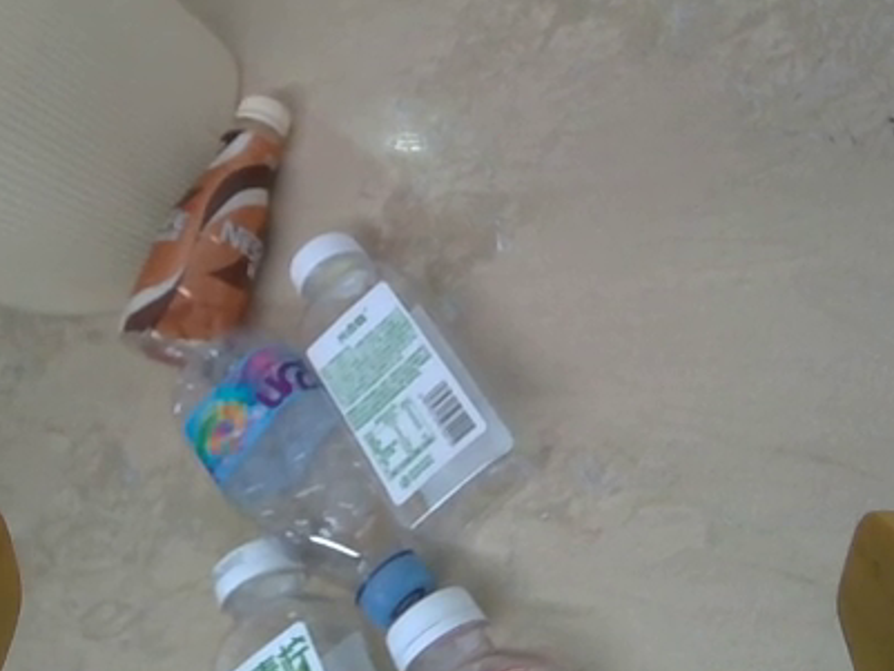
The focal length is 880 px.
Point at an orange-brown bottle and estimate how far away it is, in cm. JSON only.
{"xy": [190, 302], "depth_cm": 46.4}
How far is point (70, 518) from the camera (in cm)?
52.4
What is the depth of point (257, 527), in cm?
42.4
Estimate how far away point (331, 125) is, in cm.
53.2
